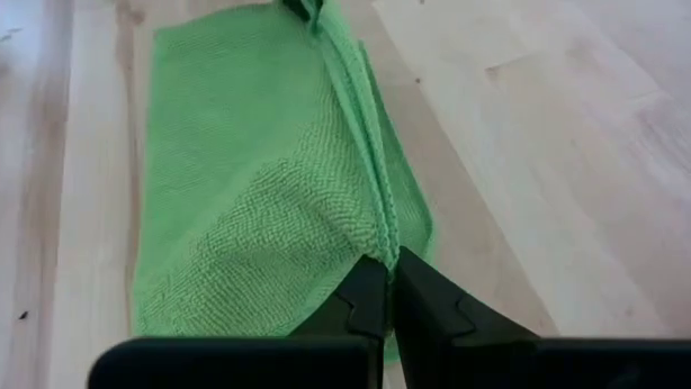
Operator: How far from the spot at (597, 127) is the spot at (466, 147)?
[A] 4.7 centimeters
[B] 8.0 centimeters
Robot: B
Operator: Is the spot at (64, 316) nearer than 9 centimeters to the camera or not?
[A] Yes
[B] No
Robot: B
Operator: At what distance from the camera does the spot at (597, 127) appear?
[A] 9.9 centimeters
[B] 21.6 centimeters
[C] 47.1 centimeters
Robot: B
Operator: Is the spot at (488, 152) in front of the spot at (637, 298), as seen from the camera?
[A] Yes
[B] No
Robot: B
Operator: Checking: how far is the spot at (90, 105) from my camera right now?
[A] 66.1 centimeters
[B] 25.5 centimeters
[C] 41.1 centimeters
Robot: B
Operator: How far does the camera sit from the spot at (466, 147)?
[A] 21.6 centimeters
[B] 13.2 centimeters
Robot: A
